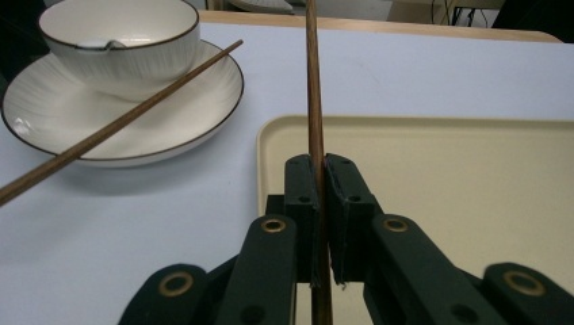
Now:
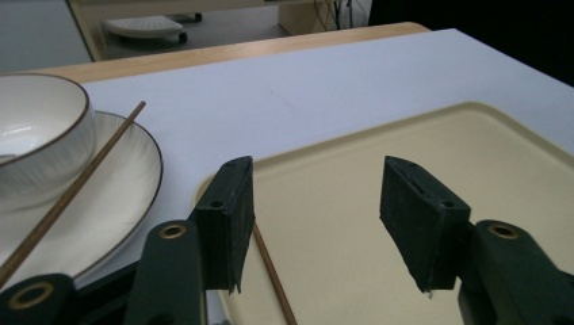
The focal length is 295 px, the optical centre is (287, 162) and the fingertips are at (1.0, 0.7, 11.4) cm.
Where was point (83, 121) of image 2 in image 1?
[189, 34]
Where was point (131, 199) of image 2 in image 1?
[207, 117]
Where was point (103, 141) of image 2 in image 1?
[200, 62]
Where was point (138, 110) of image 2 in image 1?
[235, 46]
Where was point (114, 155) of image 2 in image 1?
[206, 77]
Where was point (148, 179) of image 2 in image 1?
[225, 105]
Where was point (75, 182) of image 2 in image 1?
[169, 86]
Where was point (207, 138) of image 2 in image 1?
[287, 88]
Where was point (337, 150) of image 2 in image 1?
[414, 131]
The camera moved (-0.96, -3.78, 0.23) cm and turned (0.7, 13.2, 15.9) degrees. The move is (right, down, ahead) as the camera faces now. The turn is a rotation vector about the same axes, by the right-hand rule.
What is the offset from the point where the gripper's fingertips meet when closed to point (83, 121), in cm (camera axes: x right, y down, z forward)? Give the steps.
Match in image 1: (189, 34)
Lens distortion: small
With the camera's turn undone = (189, 34) rotated by (-0.7, -13.2, -15.9) degrees = (70, 68)
Disparity in y = 68 - 121 = -53 px
Pixels from centre = 68 - 162 = -94 px
Depth = (focal length * move down - pixels from centre * move ahead) / disparity = (295 * (-3.78) - (-94) * 0.23) / (-53) = (-1115.1 - (-21.62)) / (-53) = -1093.48 / (-53) = 20.6 cm
Right of the camera: about -14.5 cm
Down from the camera: about -3.0 cm
Offset = (right, down, depth) - fingertips = (-14.5, -3.0, 20.6) - (1.0, 0.7, 11.4) = (-15.5, -3.7, 9.2) cm
Between the fingers? no
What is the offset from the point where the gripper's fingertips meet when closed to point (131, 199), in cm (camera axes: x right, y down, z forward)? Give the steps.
Match in image 1: (207, 117)
Lens distortion: small
With the camera's turn undone = (207, 117) rotated by (-0.7, -13.2, -15.9) degrees = (119, 152)
Disparity in y = 152 - 199 = -47 px
Pixels from centre = 152 - 162 = -10 px
Depth = (focal length * move down - pixels from centre * move ahead) / disparity = (295 * (-3.78) - (-10) * 0.23) / (-47) = (-1115.1 - (-2.3)) / (-47) = -1112.8 / (-47) = 23.7 cm
Right of the camera = (x - centre x) * depth / focal length = (131 - 287) * 23.7 / 295 = -12.5 cm
Down from the camera = (y - centre y) * depth / focal length = (199 - 162) * 23.7 / 295 = 3.0 cm
Offset = (right, down, depth) - fingertips = (-12.5, 3.0, 23.7) - (1.0, 0.7, 11.4) = (-13.5, 2.3, 12.3) cm
Between the fingers? no
